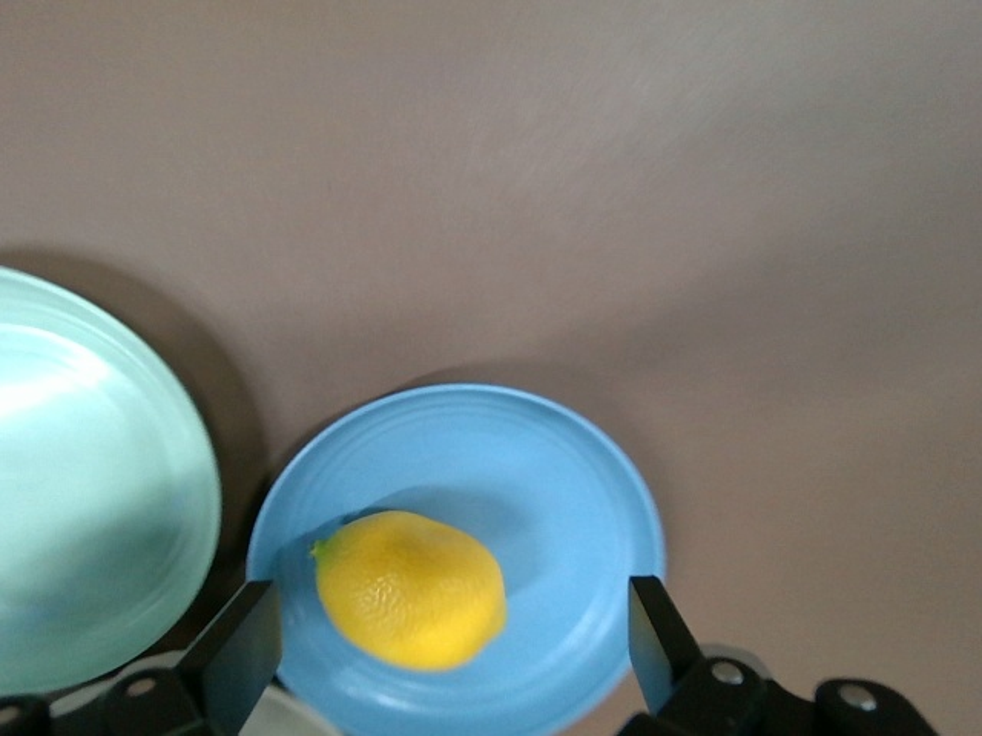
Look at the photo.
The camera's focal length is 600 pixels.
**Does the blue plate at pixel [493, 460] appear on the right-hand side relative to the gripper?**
yes

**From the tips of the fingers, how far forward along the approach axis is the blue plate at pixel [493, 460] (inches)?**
Still 5.3 inches.

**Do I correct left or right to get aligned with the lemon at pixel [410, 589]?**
Pretty sure it's left.

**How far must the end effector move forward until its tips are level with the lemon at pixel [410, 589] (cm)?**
Something like 8.5 centimetres.

